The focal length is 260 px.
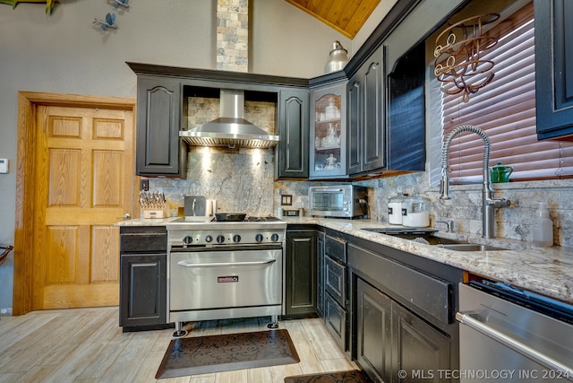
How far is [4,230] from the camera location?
2551 mm

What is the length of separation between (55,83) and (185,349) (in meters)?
2.89

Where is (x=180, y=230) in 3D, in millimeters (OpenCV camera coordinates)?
(-900, 334, 2211)

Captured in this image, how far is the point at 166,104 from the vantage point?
8.35ft

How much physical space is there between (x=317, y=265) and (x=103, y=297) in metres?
2.29

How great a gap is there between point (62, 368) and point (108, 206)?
1513 mm

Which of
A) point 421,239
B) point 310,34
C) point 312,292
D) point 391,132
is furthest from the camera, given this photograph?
point 310,34

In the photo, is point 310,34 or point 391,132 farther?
point 310,34

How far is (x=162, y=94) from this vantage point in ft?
8.34

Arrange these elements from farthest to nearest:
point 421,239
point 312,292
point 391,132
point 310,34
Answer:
1. point 310,34
2. point 312,292
3. point 391,132
4. point 421,239

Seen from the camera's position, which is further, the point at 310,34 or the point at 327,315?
the point at 310,34

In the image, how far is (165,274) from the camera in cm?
220

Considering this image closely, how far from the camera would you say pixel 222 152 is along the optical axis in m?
2.95

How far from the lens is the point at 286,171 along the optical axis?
109 inches

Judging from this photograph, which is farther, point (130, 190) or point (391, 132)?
point (130, 190)

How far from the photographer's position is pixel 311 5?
10.1ft

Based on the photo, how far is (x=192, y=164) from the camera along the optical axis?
2.89 meters

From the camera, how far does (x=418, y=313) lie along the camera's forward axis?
111 cm

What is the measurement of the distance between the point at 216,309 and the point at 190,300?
24cm

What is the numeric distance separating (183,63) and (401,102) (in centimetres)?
235

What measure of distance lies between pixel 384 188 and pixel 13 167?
3.65 m

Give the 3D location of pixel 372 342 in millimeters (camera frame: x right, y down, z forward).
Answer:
(499, 869, 1507)

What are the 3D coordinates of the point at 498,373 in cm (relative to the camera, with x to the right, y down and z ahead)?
(60, 52, 74)
